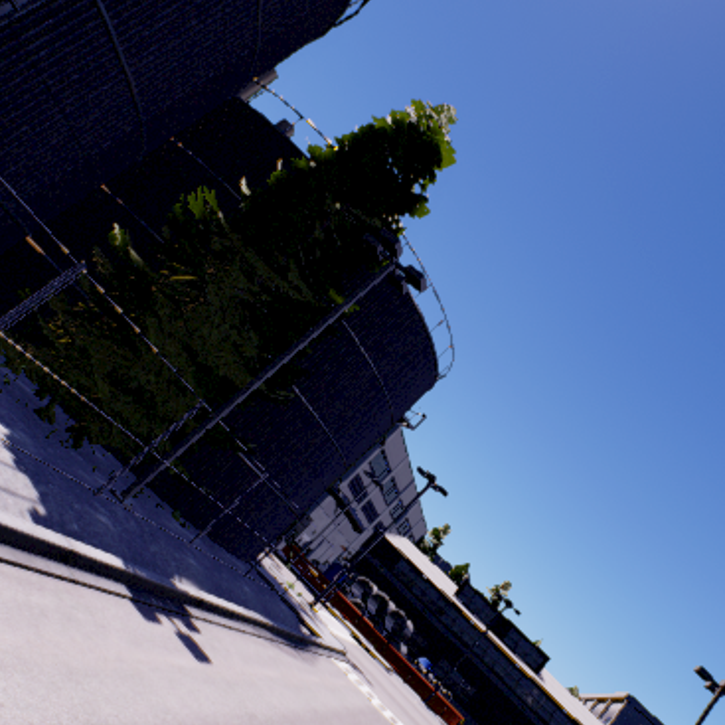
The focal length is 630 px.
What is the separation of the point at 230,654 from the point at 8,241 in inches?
396

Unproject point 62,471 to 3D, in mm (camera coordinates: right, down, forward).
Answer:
(-6288, 2407, 14440)

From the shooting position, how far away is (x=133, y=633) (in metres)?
9.85

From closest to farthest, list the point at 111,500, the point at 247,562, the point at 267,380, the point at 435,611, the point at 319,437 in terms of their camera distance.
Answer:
the point at 111,500
the point at 267,380
the point at 319,437
the point at 247,562
the point at 435,611

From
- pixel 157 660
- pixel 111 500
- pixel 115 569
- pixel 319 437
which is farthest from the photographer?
pixel 319 437

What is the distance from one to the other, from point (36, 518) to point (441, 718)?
147ft

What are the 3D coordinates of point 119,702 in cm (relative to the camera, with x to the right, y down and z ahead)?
(-275, 396, 754)

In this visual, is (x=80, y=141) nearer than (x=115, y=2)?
No

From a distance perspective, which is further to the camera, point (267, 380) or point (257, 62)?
point (267, 380)

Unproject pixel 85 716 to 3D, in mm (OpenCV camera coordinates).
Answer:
(-2762, 3637, 6691)

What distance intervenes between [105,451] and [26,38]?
14.1 metres

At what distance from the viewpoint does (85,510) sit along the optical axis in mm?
13395

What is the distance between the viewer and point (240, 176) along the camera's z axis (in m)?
24.4

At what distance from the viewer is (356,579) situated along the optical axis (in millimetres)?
55432

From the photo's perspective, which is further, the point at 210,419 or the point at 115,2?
the point at 210,419

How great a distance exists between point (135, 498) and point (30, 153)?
10090mm

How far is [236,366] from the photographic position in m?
19.4

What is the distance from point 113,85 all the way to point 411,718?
31833 millimetres

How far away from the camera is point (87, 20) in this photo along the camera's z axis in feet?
36.3

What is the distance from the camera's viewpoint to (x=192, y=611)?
1351cm

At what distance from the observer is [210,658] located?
11933 millimetres

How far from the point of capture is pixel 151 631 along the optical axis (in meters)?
10.6

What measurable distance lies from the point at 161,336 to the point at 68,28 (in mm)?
8881
